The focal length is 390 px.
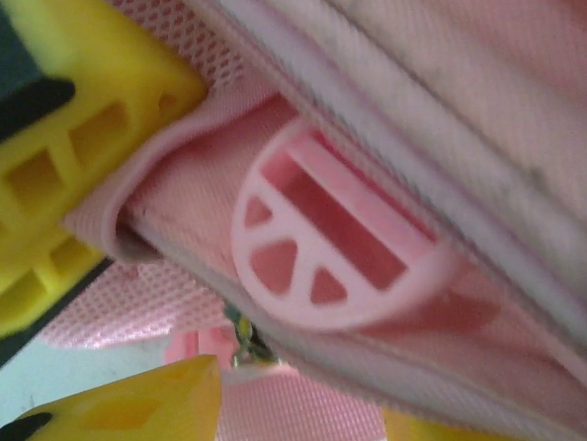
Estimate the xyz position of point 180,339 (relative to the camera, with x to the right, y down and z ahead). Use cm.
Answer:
(-4.0, 4.3, 13.8)

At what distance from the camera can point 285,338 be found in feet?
0.203

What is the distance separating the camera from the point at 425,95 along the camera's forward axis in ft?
0.179

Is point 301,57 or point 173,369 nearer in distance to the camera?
point 301,57

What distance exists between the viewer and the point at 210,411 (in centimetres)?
8.2

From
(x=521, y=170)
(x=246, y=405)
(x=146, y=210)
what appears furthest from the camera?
(x=246, y=405)

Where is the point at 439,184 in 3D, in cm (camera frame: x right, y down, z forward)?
(2.0, -0.5, 5.4)

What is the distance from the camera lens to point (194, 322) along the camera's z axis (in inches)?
5.32

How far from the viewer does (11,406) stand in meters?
0.170

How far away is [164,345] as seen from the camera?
0.473 ft

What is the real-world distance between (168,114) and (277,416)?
0.301 ft

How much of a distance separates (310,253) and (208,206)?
0.88 inches

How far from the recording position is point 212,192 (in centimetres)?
7.1

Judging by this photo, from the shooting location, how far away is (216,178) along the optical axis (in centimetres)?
7.2

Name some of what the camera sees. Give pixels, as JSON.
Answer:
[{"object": "round pink buckle", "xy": [329, 239]}]

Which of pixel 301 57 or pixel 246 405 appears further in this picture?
pixel 246 405

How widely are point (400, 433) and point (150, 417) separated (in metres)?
0.046
